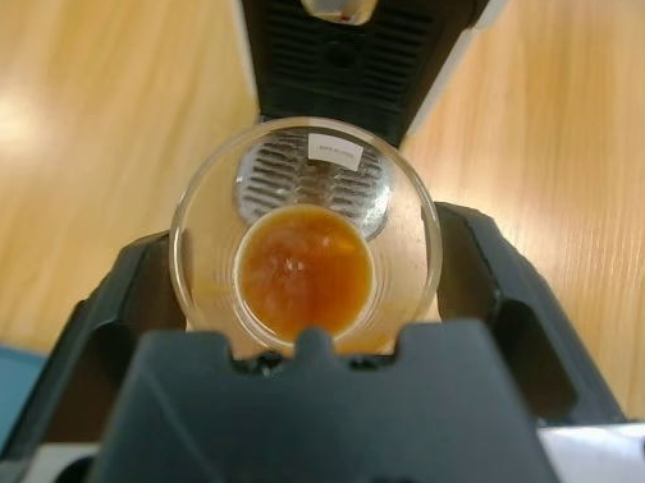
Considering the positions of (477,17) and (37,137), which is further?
(37,137)

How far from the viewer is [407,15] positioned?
13.8 cm

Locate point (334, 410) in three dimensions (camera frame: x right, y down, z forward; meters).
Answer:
(0.002, 0.021, 0.047)

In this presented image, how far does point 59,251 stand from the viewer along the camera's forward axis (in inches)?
8.55

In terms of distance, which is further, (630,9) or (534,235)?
(630,9)

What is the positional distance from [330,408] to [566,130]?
0.29 metres

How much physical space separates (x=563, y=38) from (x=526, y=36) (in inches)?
1.10

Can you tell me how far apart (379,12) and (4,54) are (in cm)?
26.1

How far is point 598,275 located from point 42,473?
0.28 m

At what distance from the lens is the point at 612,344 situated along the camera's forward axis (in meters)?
0.23

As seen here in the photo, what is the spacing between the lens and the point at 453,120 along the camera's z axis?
0.26 meters

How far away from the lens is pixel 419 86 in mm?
174

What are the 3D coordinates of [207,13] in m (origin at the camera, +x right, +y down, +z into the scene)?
(-0.080, -0.159, 0.265)

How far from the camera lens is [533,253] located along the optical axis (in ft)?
0.80

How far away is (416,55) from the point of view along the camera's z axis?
156mm

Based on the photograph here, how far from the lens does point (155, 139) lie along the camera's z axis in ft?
0.79

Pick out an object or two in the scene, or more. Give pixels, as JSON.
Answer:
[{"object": "glass", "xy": [306, 183]}]

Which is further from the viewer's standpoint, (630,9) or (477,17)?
(630,9)
